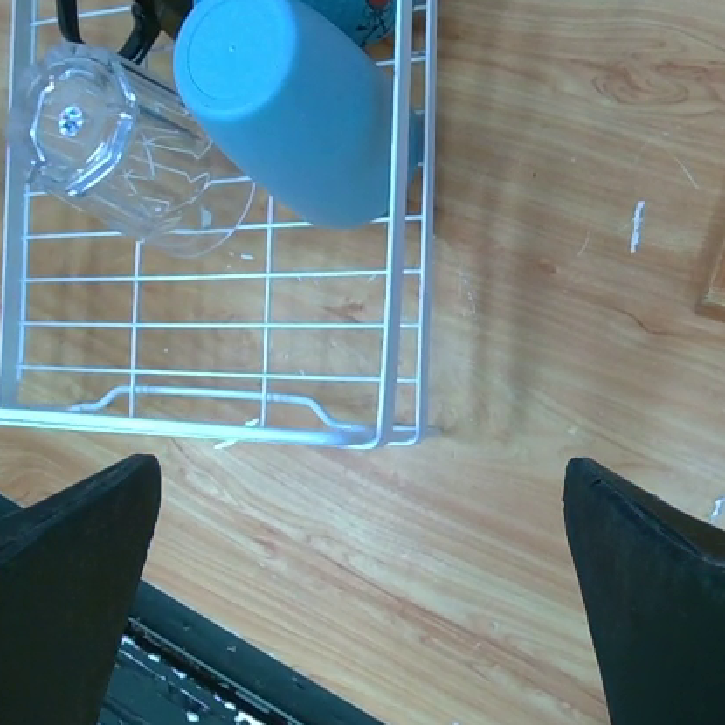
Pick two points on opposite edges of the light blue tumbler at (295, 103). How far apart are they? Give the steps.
Physical span ~ 6.4 cm
Endpoints: (239, 167), (350, 42)
Span in pixels = sqrt((350 - 239)**2 + (167 - 42)**2) = 167 px
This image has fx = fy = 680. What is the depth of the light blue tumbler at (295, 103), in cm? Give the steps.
Distance from the camera = focal length * physical span / span in pixels = 680 * 6.4 / 167 = 26.1 cm
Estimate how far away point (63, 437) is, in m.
0.449
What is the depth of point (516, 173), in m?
0.358
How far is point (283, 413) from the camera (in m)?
0.398
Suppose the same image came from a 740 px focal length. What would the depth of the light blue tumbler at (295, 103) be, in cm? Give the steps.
Distance from the camera = focal length * physical span / span in pixels = 740 * 6.4 / 167 = 28.4 cm
